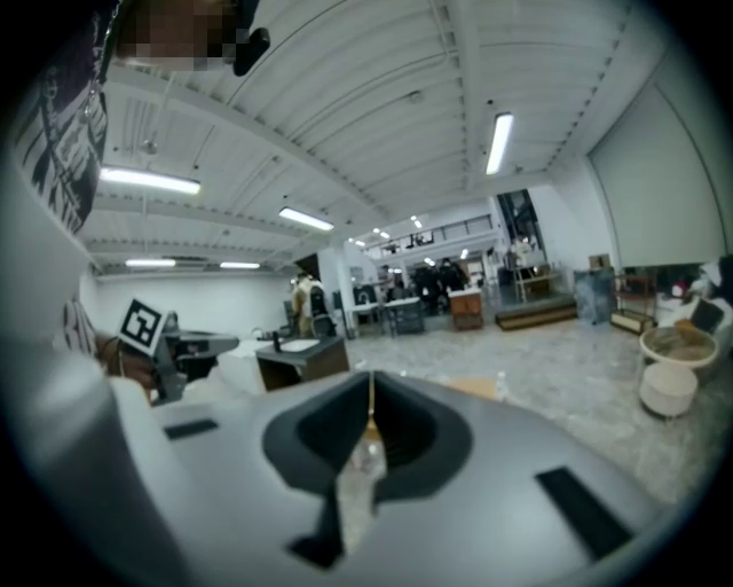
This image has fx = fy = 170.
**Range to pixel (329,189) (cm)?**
259.7

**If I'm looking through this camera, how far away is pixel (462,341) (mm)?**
2695

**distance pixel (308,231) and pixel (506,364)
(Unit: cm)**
463.6

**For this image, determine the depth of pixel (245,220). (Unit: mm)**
2736

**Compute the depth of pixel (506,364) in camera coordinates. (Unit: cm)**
161.0

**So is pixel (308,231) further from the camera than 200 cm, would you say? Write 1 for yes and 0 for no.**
1

